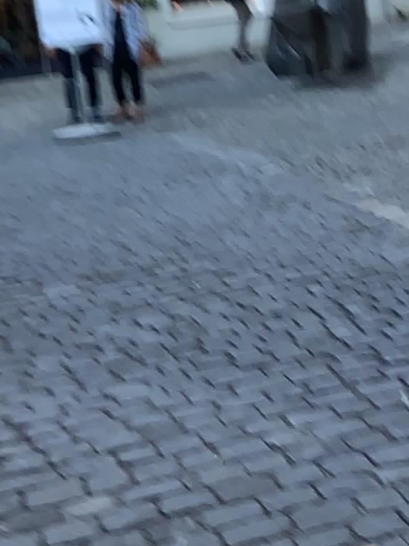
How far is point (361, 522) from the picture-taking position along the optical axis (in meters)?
2.72

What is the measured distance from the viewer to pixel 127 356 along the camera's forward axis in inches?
161

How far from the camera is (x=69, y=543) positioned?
9.26 ft

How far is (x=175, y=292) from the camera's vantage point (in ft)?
15.7

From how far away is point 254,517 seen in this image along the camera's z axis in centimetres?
282

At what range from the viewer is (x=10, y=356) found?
424cm
